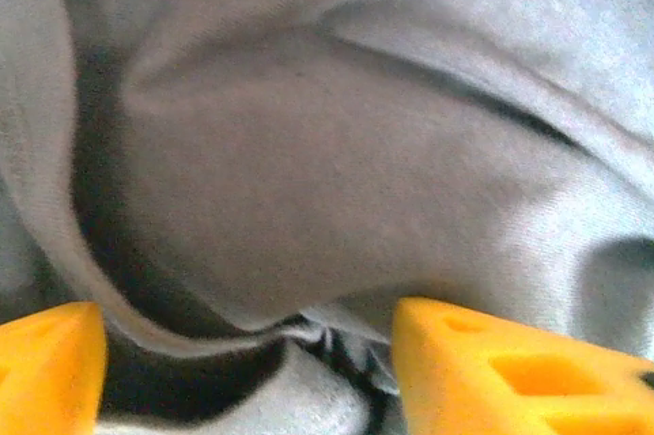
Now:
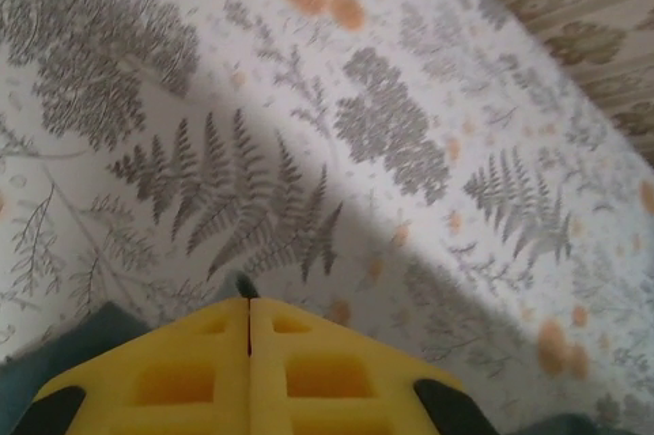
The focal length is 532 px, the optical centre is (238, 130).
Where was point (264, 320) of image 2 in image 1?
on the gripper
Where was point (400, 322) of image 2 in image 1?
out of view
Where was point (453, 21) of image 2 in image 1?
out of view
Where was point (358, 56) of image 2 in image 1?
out of view
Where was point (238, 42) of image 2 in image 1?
out of view
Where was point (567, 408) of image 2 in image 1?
out of view
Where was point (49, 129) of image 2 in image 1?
out of view
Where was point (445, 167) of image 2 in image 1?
out of view
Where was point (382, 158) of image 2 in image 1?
out of view
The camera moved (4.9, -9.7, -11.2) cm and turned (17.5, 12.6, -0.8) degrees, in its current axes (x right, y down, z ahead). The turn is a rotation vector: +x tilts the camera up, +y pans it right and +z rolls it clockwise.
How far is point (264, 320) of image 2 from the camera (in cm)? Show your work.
Match in image 1: it moves with the camera, so can't triangulate
Estimated depth ≈ 8.2 cm
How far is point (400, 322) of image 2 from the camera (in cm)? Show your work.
Match in image 1: out of view, so can't triangulate
Estimated depth ≈ 36.0 cm
